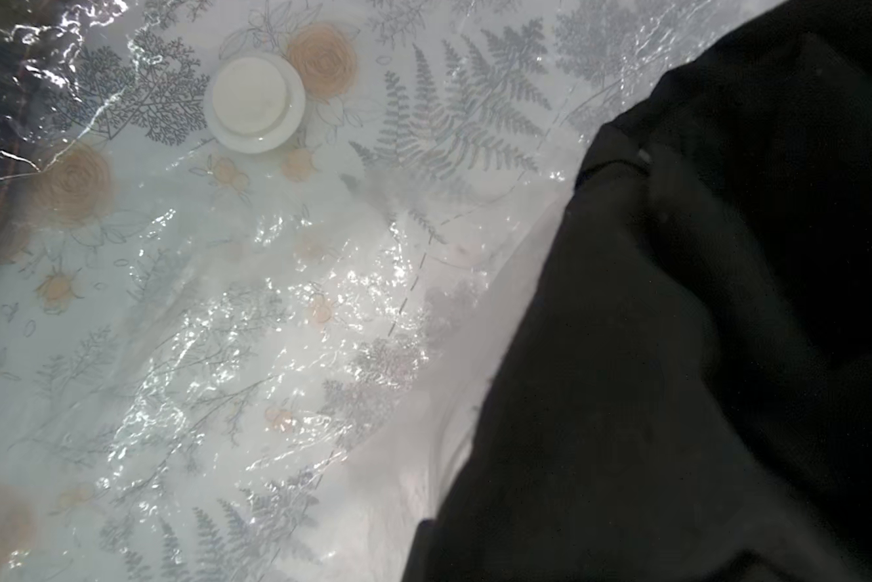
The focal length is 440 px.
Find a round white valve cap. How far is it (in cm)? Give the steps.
Position in the image: (256, 102)
Endpoints: (206, 122), (303, 85)
Span in pixels = √((303 - 206)² + (122 - 85)²) = 104 px
True span ≈ 5.6 cm
Distance from the camera = focal length × true span / span in pixels = 440 × 5.6 / 104 = 23.7 cm
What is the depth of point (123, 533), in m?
0.236
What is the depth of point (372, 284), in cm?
25.6
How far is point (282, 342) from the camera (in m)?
0.249
